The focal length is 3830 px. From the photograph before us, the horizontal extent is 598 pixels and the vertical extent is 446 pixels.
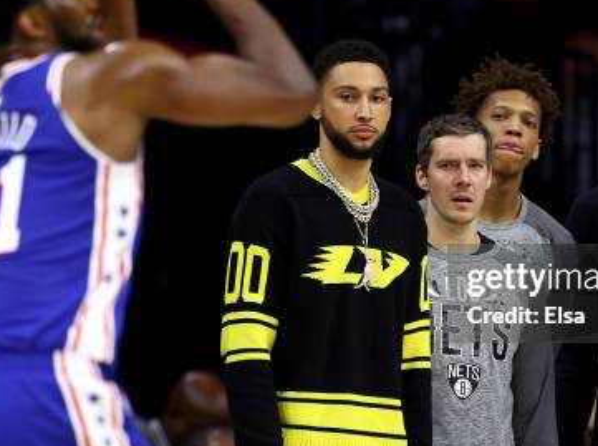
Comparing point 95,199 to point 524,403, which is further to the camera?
point 524,403

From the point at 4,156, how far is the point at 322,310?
108 inches

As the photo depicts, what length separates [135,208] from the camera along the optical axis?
28.5 ft

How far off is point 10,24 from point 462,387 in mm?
3675

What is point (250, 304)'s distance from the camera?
36.8 ft

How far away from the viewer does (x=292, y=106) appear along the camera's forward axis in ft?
28.0

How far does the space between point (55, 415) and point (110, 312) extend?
1.24 ft

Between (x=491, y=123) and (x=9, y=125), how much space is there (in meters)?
4.76

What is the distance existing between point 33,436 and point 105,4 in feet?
4.71

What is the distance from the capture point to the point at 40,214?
8596 millimetres

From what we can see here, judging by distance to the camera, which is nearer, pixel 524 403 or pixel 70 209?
pixel 70 209

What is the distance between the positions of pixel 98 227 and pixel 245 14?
59cm

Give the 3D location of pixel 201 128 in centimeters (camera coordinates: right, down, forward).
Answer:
(-52, -50, 2029)

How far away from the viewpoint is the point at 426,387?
1166 centimetres

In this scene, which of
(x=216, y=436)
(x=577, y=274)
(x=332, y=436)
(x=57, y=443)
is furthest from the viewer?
(x=216, y=436)

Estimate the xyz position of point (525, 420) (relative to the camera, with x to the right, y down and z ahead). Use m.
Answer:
(0.73, 0.63, 12.33)

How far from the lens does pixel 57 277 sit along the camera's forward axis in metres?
8.59

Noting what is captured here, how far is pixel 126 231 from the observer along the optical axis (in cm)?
868

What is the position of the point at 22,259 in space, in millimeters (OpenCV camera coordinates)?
(-619, 82, 8583)

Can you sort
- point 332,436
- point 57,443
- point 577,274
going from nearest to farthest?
point 57,443, point 332,436, point 577,274

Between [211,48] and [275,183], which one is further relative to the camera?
[211,48]

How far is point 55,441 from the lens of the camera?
330 inches

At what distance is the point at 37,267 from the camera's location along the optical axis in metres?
8.58
